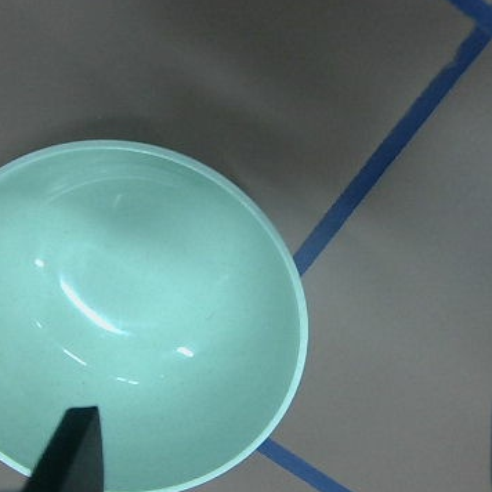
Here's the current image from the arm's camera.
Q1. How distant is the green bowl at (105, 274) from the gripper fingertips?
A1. approx. 15.6 cm

